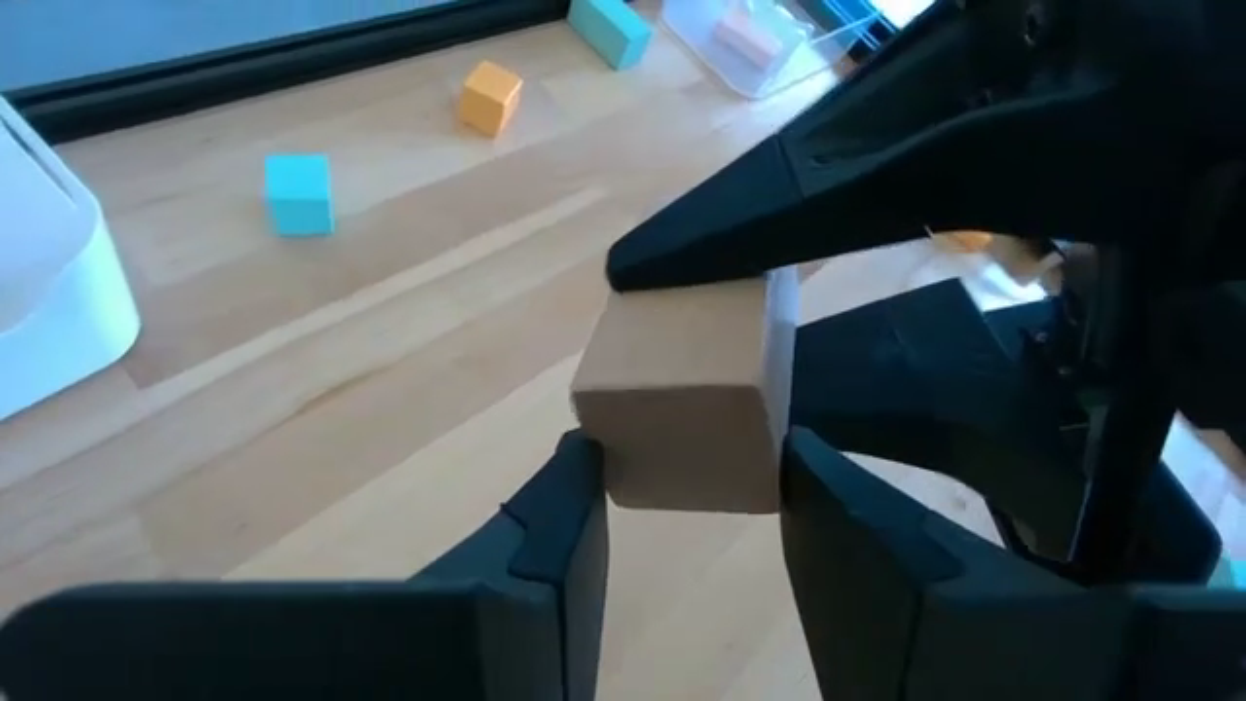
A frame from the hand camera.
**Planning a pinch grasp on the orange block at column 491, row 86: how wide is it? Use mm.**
Something like 33 mm.

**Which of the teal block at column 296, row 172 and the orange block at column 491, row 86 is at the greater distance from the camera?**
Farther: the orange block

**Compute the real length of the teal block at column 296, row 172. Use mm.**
About 43 mm, I think.

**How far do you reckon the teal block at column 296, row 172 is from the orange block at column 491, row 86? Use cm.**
Best guess: 14 cm.

